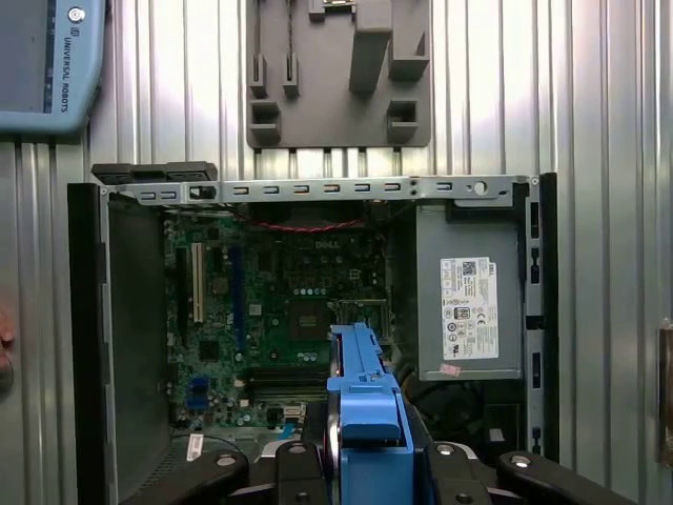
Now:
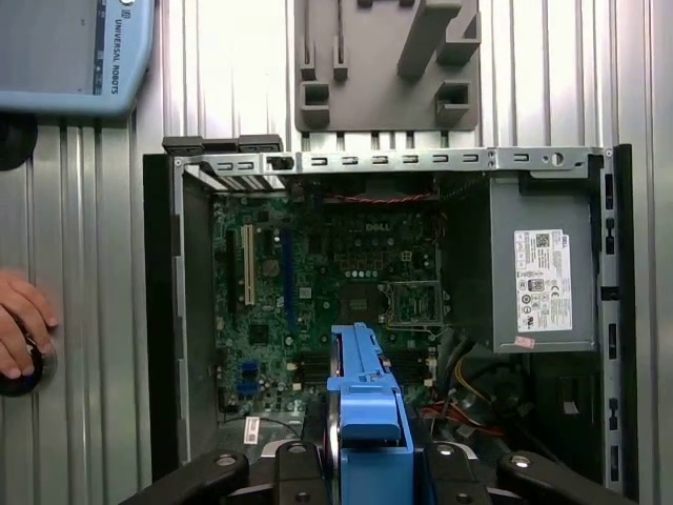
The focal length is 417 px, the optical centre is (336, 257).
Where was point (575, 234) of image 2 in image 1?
[502, 262]
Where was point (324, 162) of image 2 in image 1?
[245, 191]
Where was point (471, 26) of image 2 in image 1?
[421, 43]
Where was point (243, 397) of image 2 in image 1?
[194, 412]
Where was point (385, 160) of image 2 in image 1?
[306, 189]
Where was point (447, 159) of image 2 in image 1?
[369, 188]
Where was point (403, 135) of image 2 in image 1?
[355, 151]
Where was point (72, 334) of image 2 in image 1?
[28, 348]
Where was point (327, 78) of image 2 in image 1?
[279, 94]
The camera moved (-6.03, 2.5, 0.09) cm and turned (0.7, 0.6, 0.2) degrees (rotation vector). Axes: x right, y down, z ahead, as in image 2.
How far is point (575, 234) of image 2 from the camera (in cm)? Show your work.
Match in image 1: (502, 262)
Lens distortion: small
With the camera's turn undone = (502, 262) rotated by (-0.7, -0.6, -0.2) degrees = (497, 266)
Parallax in x = 497 - 575 = -78 px
Pixels from centre = 497 - 336 = 161 px
Depth = (focal length × move right - pixels from centre × move ahead) / parallax = (417 × (-6.03) - 161 × 0.09) / (-78) = (-2514.51 - 14.49) / (-78) = -2529 / (-78) = 32.4 cm
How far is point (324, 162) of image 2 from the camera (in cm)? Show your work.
Match in image 1: (245, 191)
Lens distortion: small
With the camera's turn undone = (245, 191) rotated by (-0.7, -0.6, -0.2) degrees = (240, 196)
Parallax in x = 240 - 324 = -84 px
Pixels from centre = 240 - 336 = -96 px
Depth = (focal length × move right - pixels from centre × move ahead) / parallax = (417 × (-6.03) - (-96) × 0.09) / (-84) = (-2514.51 - (-8.64)) / (-84) = -2505.87 / (-84) = 29.8 cm
